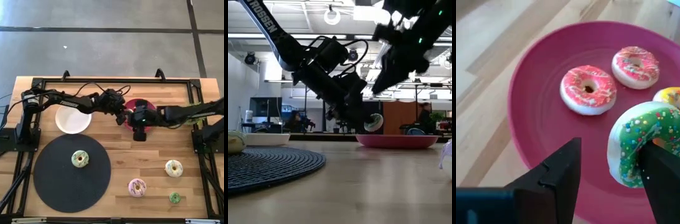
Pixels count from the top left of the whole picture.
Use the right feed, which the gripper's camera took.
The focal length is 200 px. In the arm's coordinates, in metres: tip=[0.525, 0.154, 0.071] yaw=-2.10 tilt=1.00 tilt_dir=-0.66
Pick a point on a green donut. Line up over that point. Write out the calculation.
Green donut: pixel (631, 138)
Where the gripper would land: (614, 149)
Error right in the picture: about 0.003 m
Error up in the picture: about -0.003 m
Picture right, in the arm's axes = (cos(yaw), sin(yaw)) = (cos(-2.10), sin(-2.10)) = (-0.505, -0.863)
Picture up, in the arm's axes = (-sin(yaw), cos(yaw)) = (0.863, -0.505)
Move = error right * picture right + error up * picture up = 0.003 * (-0.505, -0.863) + (-0.003) * (0.863, -0.505) = (-0.004, -0.001) m
Goal = tip + move = (0.525, 0.154) + (-0.004, -0.001) = (0.521, 0.153) m
Distance to move = sqrt((-0.004)^2 + (-0.001)^2) = 0.004 m
Lined up before the move (within 0.02 m)? 0.004 < 0.02, so yes
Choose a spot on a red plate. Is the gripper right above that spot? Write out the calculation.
Red plate: pixel (538, 118)
Where the gripper would land: (614, 149)
Error right in the picture: about -0.049 m
Error up in the picture: about 0.044 m
Picture right, in the arm's axes = (cos(yaw), sin(yaw)) = (cos(-2.10), sin(-2.10)) = (-0.505, -0.863)
Picture up, in the arm's axes = (-sin(yaw), cos(yaw)) = (0.863, -0.505)
Move = error right * picture right + error up * picture up = -0.049 * (-0.505, -0.863) + 0.044 * (0.863, -0.505) = (0.063, 0.020) m
Goal = tip + move = (0.525, 0.154) + (0.063, 0.020) = (0.588, 0.174) m
Distance to move = sqrt(0.063^2 + 0.020^2) = 0.066 m
Lined up (within 0.02 m)? 0.066 >= 0.02, so no
